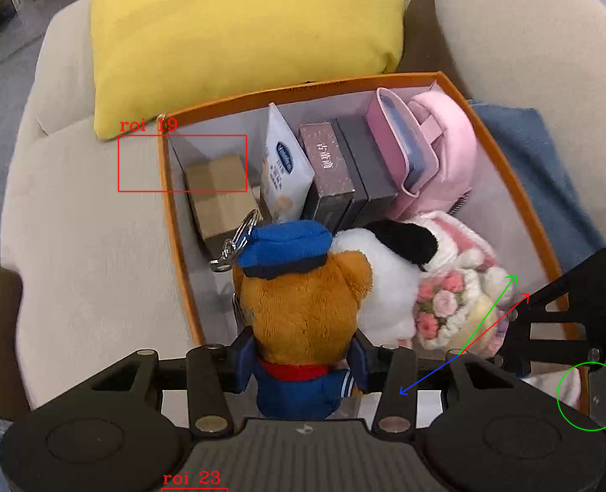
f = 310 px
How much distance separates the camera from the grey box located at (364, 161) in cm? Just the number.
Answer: 20.4
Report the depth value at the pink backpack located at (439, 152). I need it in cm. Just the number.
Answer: 18.8
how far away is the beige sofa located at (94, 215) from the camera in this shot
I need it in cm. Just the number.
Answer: 27.9
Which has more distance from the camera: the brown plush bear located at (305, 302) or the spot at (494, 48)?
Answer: spot at (494, 48)
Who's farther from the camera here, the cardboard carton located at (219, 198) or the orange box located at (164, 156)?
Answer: cardboard carton
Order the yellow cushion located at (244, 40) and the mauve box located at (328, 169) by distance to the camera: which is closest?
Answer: mauve box
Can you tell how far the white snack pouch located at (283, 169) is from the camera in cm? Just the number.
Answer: 18.1
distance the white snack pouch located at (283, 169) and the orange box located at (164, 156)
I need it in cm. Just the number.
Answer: 7.1
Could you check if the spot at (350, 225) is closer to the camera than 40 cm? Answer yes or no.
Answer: Yes
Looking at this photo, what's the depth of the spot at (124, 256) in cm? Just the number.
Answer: 26.4
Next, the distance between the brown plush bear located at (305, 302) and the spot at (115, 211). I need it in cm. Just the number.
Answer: 25.5
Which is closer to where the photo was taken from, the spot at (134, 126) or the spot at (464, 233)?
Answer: spot at (464, 233)
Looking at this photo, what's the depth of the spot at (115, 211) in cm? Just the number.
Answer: 27.9
